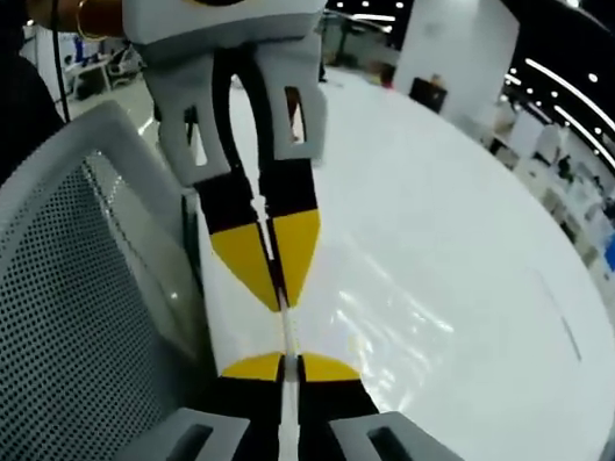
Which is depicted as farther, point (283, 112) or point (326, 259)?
point (326, 259)

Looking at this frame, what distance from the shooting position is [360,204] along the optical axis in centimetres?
34.4

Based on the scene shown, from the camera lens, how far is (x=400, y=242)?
12.03 inches

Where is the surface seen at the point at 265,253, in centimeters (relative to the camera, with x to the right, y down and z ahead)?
(-2.0, 1.1, 11.4)

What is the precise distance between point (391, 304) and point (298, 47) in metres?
0.233

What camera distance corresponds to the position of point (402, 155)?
0.522 m

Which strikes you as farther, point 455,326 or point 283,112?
point 455,326

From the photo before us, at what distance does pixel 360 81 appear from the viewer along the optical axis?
1308 millimetres

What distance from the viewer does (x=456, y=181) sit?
50.1 centimetres

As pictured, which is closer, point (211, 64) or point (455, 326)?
point (211, 64)

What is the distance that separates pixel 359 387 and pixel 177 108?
0.132 m

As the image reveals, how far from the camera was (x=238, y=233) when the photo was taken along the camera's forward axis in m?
0.107

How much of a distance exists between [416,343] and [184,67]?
0.890 ft

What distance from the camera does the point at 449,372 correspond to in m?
0.187

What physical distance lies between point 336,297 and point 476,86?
2569 mm

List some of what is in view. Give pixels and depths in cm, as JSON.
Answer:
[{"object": "table", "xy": [473, 239], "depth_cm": 35.1}]

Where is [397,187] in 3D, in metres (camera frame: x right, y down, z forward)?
(0.156, -0.074, 0.403)

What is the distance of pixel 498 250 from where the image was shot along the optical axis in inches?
13.80
